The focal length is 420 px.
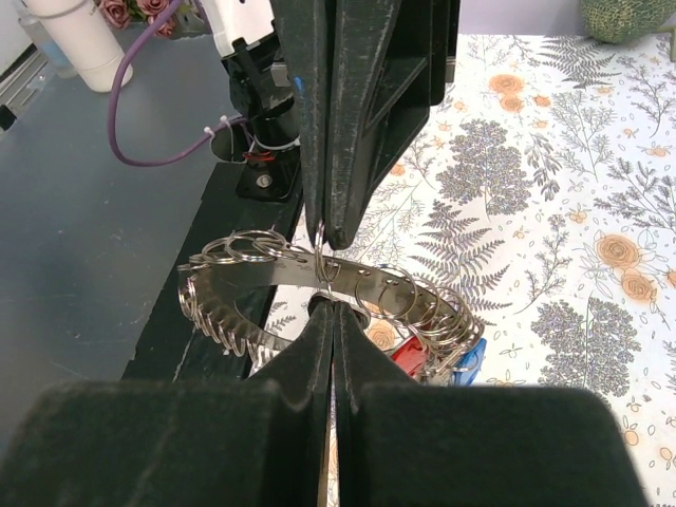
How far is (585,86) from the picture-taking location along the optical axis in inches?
21.38

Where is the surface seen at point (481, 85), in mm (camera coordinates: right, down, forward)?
(196, -238, 566)

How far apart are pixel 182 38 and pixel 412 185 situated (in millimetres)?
526

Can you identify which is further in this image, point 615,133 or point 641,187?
point 615,133

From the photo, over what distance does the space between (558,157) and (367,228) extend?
0.797ft

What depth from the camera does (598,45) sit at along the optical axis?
583mm

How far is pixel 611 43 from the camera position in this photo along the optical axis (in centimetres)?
58.2

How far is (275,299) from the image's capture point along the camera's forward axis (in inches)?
16.84

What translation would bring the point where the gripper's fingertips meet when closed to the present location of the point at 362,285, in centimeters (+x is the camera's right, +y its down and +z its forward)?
(1.0, -0.9, 0.1)

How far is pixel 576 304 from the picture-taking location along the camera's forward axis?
1.275 ft

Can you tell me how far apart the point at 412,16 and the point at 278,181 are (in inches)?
14.76

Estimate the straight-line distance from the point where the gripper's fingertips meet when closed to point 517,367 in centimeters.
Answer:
27.9

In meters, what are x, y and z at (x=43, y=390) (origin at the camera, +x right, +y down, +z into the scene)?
(-0.291, 0.131, 0.406)

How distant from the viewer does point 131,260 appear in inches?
18.80

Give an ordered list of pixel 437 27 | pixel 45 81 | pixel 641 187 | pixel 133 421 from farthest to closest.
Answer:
pixel 45 81
pixel 641 187
pixel 437 27
pixel 133 421

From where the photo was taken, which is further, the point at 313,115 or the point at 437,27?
the point at 437,27

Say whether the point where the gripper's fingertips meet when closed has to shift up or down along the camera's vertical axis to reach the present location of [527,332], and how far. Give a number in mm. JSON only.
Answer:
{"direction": "down", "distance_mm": 49}

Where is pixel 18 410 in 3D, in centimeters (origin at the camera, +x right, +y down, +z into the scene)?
(-31.0, 14.7, 39.7)

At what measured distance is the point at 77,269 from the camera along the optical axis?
48.0cm

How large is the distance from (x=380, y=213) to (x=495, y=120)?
20.6 centimetres

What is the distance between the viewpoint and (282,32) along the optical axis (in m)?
0.125

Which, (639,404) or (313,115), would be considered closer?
(313,115)

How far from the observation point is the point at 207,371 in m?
0.396

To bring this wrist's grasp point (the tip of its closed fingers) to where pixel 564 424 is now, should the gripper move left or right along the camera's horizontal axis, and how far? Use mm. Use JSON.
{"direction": "right", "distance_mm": 19}

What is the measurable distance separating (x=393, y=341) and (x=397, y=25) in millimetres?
292

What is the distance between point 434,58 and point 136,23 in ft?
2.617

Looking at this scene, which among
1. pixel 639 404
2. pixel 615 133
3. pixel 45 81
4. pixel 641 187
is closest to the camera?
pixel 639 404
